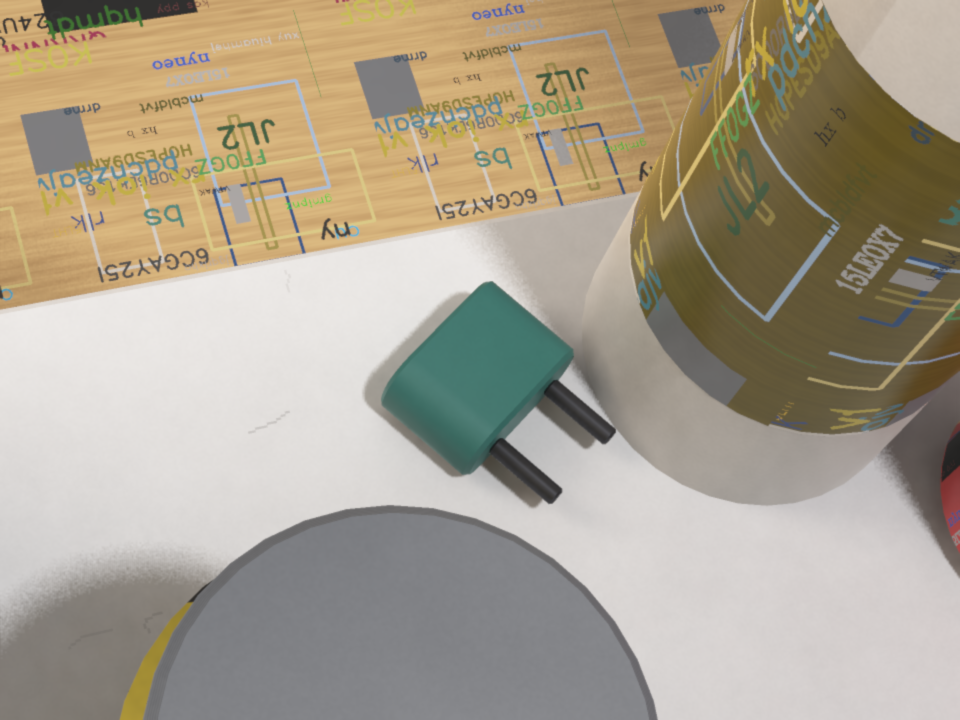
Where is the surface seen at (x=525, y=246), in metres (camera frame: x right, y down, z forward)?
(0.010, -0.026, 0.494)

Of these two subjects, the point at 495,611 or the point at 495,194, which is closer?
the point at 495,611

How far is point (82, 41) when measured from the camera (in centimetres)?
124.7

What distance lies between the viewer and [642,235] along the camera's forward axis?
17.40 inches

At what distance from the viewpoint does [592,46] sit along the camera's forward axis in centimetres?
131.8

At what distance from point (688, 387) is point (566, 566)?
1.92 inches

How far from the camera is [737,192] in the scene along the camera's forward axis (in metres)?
0.394

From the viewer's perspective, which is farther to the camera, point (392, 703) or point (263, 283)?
point (263, 283)

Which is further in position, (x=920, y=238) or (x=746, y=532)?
(x=746, y=532)

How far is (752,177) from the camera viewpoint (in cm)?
38.7

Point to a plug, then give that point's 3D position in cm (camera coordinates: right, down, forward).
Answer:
(487,386), at (0.2, 0.6, 45.6)

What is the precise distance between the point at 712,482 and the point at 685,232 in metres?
0.074

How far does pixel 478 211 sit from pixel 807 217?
0.878 metres

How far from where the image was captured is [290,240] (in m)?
1.221

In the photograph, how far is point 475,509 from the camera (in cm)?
46.4

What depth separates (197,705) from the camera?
1.012 ft

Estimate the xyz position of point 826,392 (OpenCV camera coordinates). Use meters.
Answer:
(0.068, 0.006, 0.424)

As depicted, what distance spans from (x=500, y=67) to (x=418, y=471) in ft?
2.810
